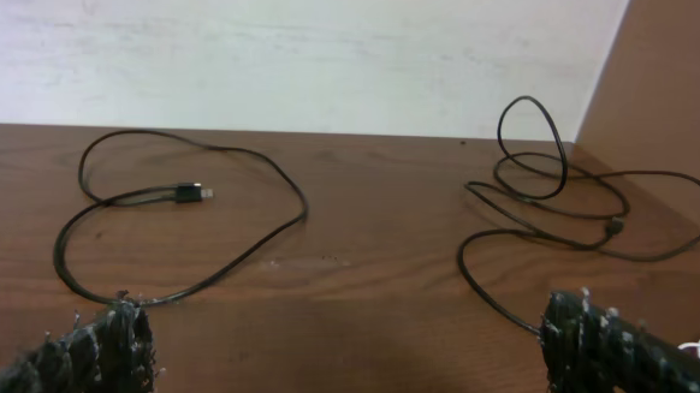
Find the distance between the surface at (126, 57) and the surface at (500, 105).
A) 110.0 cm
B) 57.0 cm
B) 57.0 cm

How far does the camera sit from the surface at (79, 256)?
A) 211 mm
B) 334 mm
B) 334 mm

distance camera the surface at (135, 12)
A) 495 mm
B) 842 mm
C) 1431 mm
A) 495 mm

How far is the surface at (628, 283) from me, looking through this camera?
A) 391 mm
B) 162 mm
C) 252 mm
A) 391 mm

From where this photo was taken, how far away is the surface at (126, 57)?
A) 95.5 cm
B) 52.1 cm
B) 52.1 cm

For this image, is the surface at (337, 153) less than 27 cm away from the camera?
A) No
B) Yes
A) No

